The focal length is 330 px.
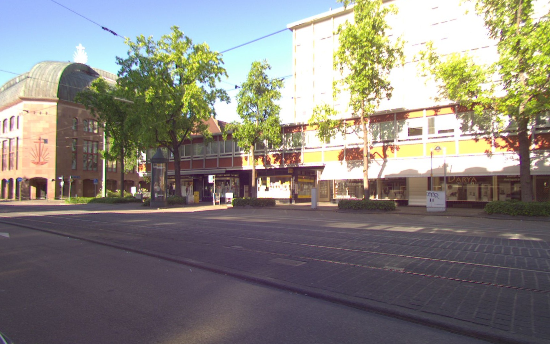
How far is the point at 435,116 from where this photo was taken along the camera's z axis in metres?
26.2

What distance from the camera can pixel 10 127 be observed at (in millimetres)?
58428

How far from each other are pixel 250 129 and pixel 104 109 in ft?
74.4

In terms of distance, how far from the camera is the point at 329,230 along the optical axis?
38.3ft

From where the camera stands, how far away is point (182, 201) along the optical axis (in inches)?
1358

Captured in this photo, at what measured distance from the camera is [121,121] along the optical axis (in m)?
40.1

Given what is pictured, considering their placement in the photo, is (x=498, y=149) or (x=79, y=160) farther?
(x=79, y=160)

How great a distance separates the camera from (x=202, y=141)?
133ft

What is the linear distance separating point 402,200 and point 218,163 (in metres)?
20.6

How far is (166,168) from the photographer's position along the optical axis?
30.9 metres

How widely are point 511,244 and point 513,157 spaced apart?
17916 mm

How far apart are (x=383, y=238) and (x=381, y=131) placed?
2079 centimetres

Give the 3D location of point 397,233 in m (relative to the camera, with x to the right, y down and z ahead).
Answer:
(3.95, 1.92, 10.73)

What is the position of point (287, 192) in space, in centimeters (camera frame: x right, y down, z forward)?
(139, 211, 3578)

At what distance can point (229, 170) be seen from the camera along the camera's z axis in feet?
133

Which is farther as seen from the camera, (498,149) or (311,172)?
(311,172)

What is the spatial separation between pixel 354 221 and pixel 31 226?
566 inches

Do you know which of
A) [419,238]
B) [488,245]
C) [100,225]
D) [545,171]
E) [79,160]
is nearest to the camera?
[488,245]

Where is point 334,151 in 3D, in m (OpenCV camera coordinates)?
(5.57, -1.85, 30.98)

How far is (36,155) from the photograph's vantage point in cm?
5391

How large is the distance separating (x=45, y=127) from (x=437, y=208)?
5906cm

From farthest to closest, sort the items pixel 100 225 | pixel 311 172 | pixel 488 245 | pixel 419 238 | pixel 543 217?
pixel 311 172
pixel 543 217
pixel 100 225
pixel 419 238
pixel 488 245

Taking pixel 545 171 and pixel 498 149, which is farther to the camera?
pixel 498 149
